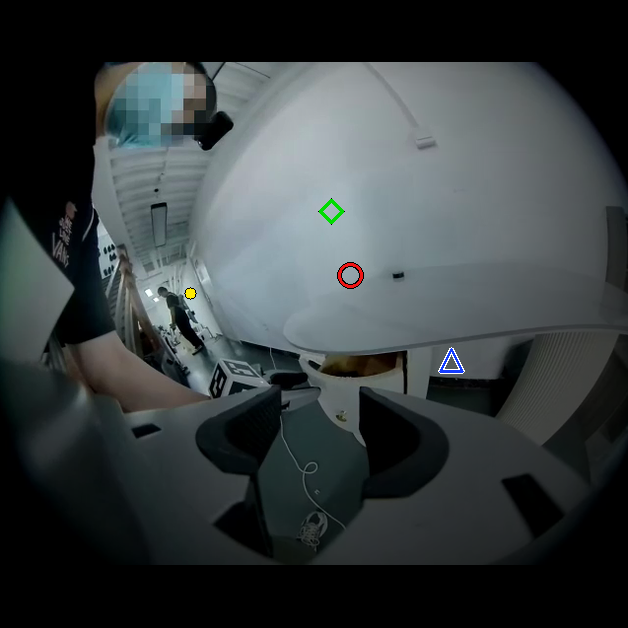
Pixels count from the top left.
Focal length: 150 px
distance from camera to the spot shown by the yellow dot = 3842 mm
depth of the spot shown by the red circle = 824 mm
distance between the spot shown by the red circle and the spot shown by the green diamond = 375 mm
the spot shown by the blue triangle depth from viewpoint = 643 mm
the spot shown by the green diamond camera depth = 717 mm
